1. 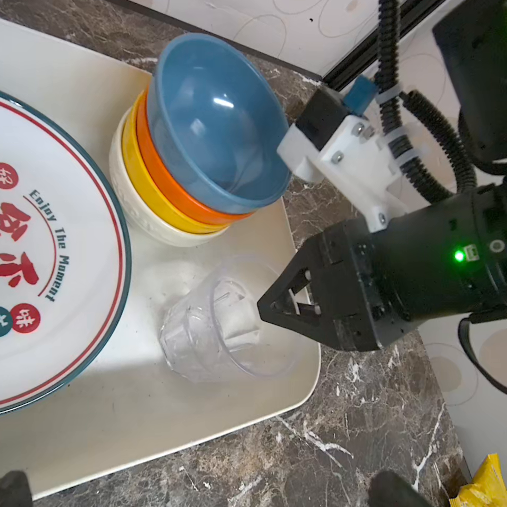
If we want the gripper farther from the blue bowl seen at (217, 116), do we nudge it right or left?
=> Left
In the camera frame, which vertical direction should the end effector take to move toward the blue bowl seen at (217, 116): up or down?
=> Up
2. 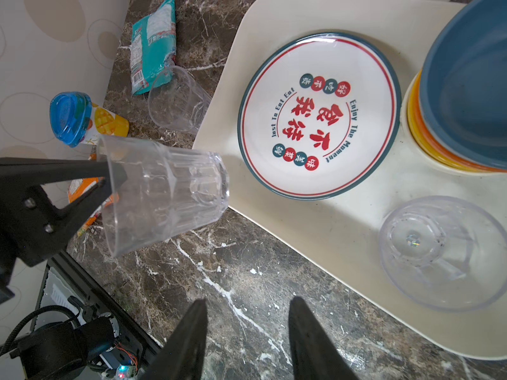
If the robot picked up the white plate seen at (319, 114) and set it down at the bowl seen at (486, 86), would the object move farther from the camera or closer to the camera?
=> Closer
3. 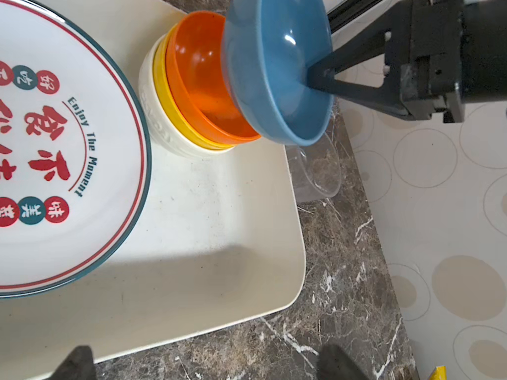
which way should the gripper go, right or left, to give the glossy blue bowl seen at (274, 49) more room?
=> Left
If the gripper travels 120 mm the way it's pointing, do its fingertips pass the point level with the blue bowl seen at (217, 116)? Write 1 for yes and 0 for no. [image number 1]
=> 0
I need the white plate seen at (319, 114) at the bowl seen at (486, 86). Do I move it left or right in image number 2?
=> Right
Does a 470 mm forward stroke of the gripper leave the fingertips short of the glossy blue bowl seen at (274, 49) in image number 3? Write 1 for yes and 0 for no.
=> 0
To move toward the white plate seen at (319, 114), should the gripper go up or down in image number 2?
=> Up
